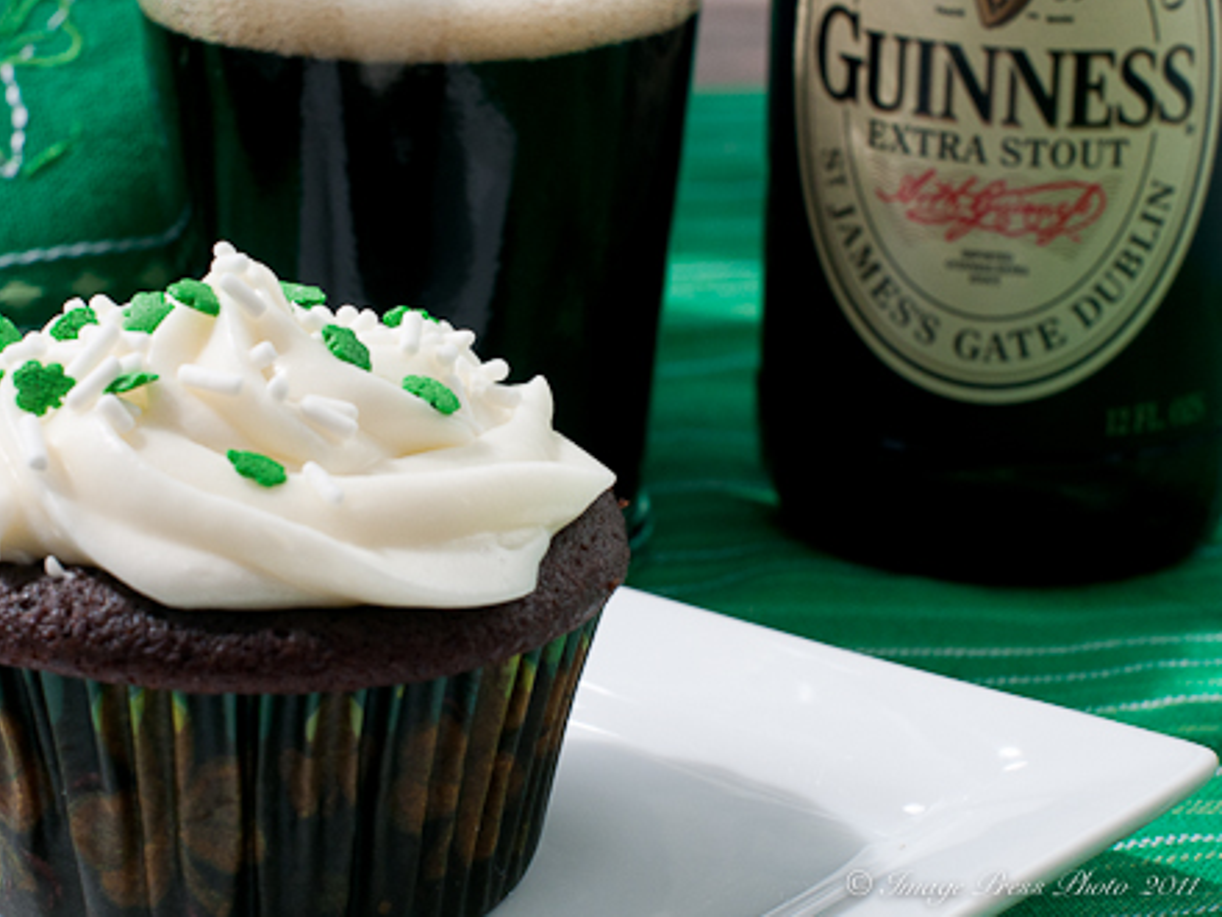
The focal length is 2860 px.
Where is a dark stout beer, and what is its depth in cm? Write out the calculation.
Location: (462, 195)
Edge pixels: (151, 40), (656, 268)
Span in pixels = sqrt((656 - 151)^2 + (268 - 40)^2) = 554 px
Actual span ≈ 6.9 cm
Depth = focal length * actual span / span in pixels = 2860 * 6.9 / 554 = 35.6 cm
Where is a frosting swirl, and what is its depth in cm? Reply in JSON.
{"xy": [231, 451], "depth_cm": 27.7}
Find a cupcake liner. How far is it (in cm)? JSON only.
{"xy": [243, 790], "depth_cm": 28.1}
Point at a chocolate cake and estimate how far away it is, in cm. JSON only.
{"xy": [231, 637], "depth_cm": 27.1}
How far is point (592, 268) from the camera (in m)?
0.365
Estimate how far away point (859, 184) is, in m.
0.370
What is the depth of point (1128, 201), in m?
0.360
